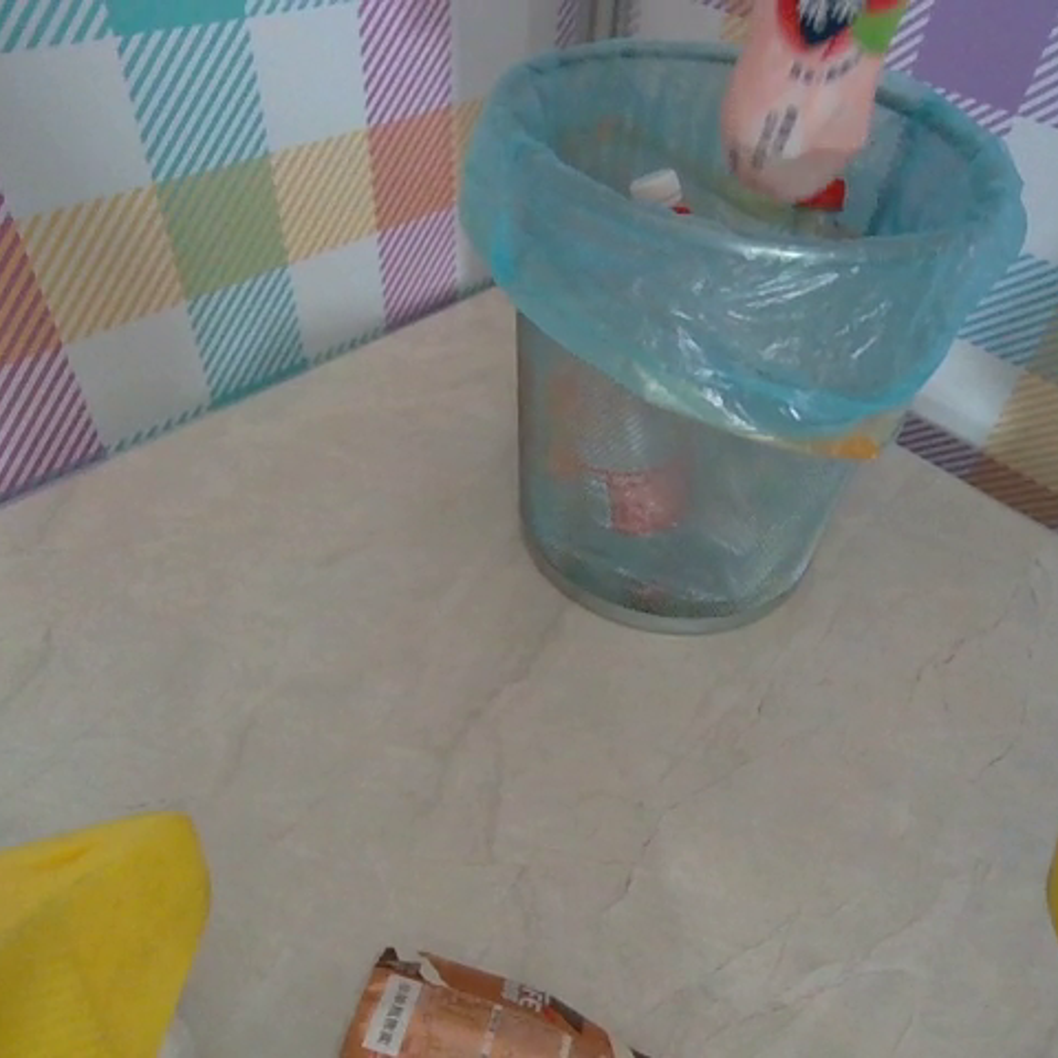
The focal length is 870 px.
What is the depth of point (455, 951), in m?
0.41
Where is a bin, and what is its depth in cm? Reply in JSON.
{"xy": [713, 353], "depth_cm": 38.5}
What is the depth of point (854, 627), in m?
0.59
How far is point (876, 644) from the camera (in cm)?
57.9
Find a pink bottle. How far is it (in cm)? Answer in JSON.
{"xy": [812, 82], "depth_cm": 37.2}
